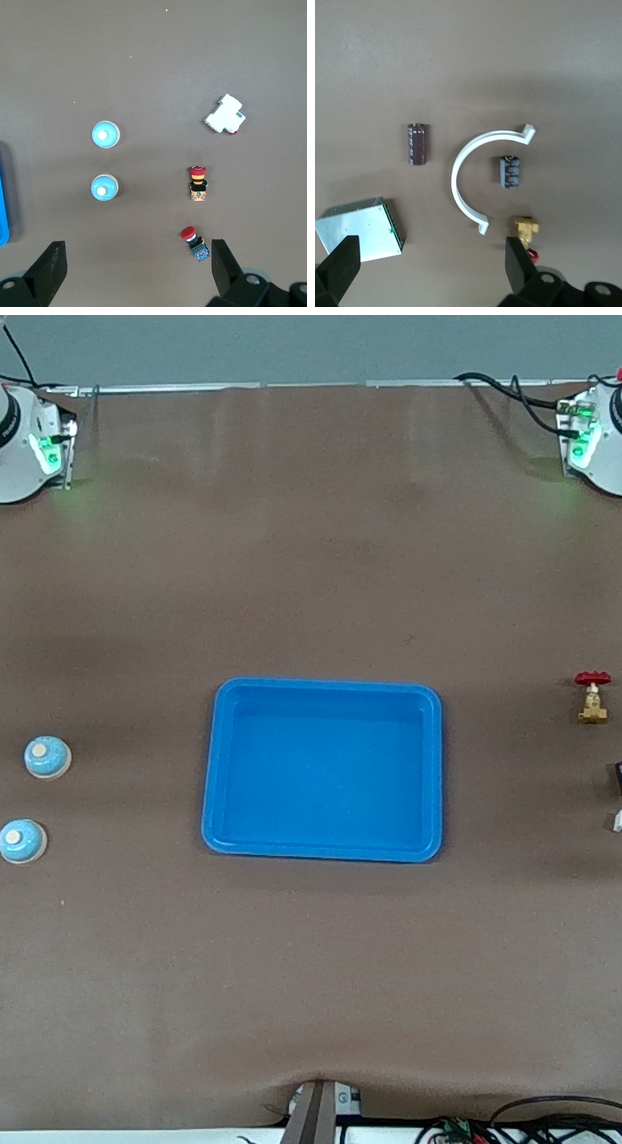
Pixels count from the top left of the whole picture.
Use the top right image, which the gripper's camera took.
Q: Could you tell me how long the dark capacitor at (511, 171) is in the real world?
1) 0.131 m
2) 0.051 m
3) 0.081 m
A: 2
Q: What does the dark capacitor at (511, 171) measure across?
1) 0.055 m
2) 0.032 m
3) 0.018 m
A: 2
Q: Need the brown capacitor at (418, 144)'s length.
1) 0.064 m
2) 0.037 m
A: 1
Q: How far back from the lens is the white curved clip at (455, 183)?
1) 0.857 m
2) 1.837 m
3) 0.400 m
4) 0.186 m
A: 3
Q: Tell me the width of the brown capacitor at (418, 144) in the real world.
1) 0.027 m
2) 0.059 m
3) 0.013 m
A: 1
